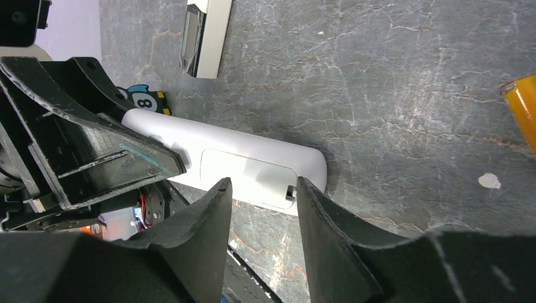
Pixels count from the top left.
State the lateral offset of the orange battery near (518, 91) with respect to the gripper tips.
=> Right: 9 centimetres
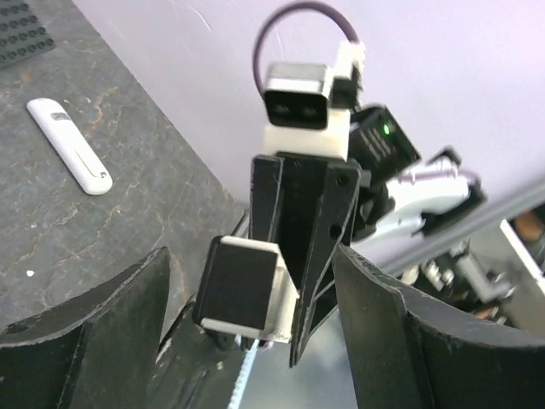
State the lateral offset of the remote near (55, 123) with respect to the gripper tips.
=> Left: 25 centimetres
